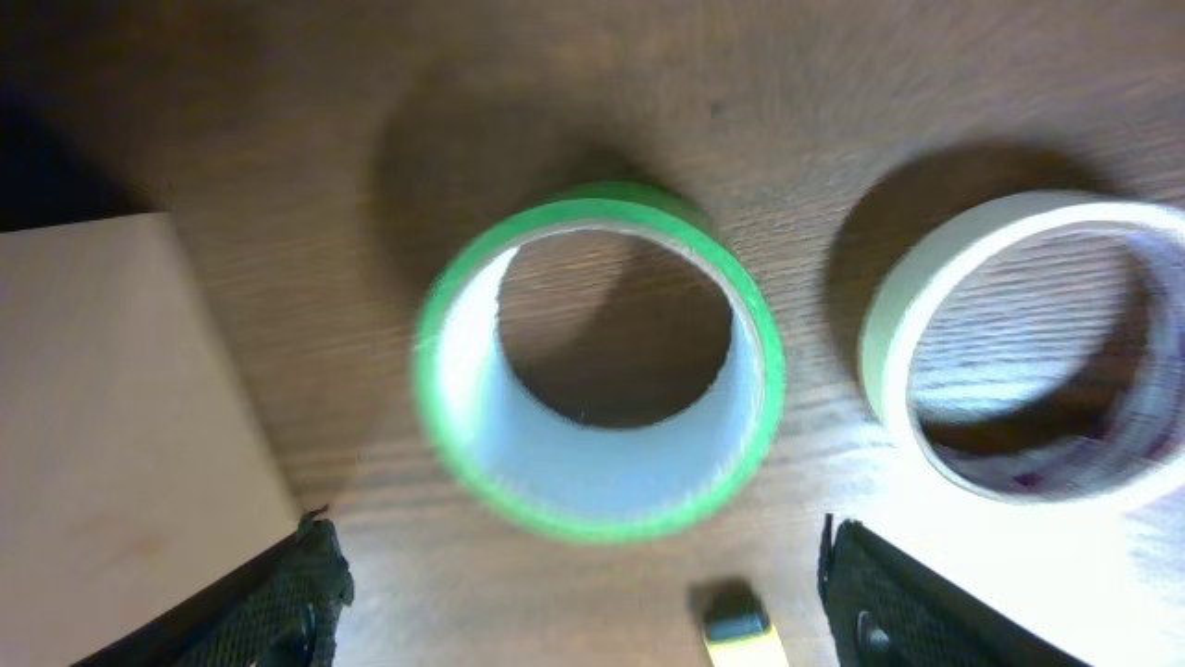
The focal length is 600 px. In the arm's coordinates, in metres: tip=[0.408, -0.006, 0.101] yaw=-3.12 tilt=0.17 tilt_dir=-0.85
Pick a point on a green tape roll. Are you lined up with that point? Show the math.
Green tape roll: at (586, 482)
Spot straight below the gripper: (624, 342)
Offset right in the picture: about -0.009 m
Offset up in the picture: about -0.033 m
Picture right, in the arm's axes = (cos(yaw), sin(yaw)) = (cos(-3.12), sin(-3.12)) = (-1.000, -0.022)
Picture up, in the arm's axes = (-sin(yaw), cos(yaw)) = (0.022, -1.000)
Move = offset right * picture right + offset up * picture up = -0.009 * (-1.000, -0.022) + (-0.033) * (0.022, -1.000) = (0.008, 0.033) m
New position = tip + move = (0.408, -0.006) + (0.008, 0.033) = (0.416, 0.027) m
Distance to move = sqrt(0.008^2 + 0.033^2) = 0.034 m
Lined up (within 0.02 m)? 0.034 >= 0.02, so no
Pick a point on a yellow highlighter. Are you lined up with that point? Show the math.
Yellow highlighter: at (737, 610)
Spot straight below the gripper: (624, 342)
Offset right in the picture: about 0.045 m
Offset up in the picture: about -0.104 m
Picture right, in the arm's axes = (cos(yaw), sin(yaw)) = (cos(-3.12), sin(-3.12)) = (-1.000, -0.022)
Picture up, in the arm's axes = (-sin(yaw), cos(yaw)) = (0.022, -1.000)
Move = offset right * picture right + offset up * picture up = 0.045 * (-1.000, -0.022) + (-0.104) * (0.022, -1.000) = (-0.047, 0.103) m
New position = tip + move = (0.408, -0.006) + (-0.047, 0.103) = (0.361, 0.097) m
Distance to move = sqrt((-0.047)^2 + 0.103^2) = 0.113 m
Lined up (within 0.02 m)? 0.113 >= 0.02, so no
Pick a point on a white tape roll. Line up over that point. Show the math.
White tape roll: at (1113, 465)
Spot straight below the gripper: (624, 342)
Offset right in the picture: about 0.144 m
Offset up in the picture: about -0.027 m
Picture right, in the arm's axes = (cos(yaw), sin(yaw)) = (cos(-3.12), sin(-3.12)) = (-1.000, -0.022)
Picture up, in the arm's axes = (-sin(yaw), cos(yaw)) = (0.022, -1.000)
Move = offset right * picture right + offset up * picture up = 0.144 * (-1.000, -0.022) + (-0.027) * (0.022, -1.000) = (-0.145, 0.024) m
New position = tip + move = (0.408, -0.006) + (-0.145, 0.024) = (0.263, 0.018) m
Distance to move = sqrt((-0.145)^2 + 0.024^2) = 0.147 m
Lined up before moving (within 0.02 m)? 0.147 >= 0.02, so no
